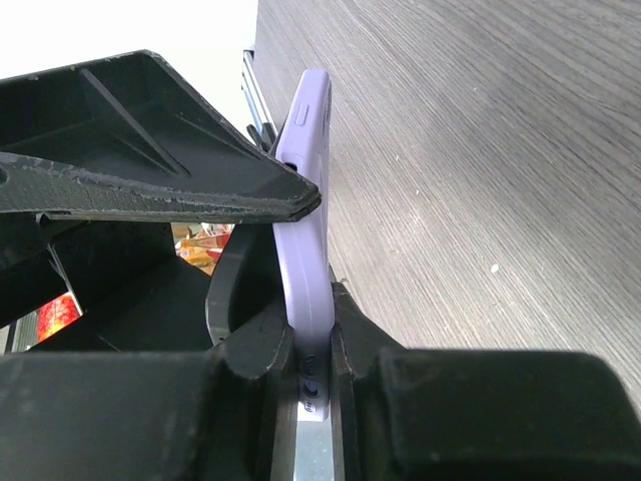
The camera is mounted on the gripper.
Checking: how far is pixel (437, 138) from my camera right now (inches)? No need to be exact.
9 inches
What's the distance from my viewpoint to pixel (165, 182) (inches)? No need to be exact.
4 inches
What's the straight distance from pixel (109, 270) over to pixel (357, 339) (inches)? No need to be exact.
5 inches
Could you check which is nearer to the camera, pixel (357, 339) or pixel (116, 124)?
pixel (357, 339)
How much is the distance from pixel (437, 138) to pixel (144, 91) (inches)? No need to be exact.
7 inches
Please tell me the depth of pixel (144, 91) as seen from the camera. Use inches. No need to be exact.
5 inches
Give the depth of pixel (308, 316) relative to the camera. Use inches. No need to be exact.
4 inches
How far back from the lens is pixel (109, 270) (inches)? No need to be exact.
7 inches
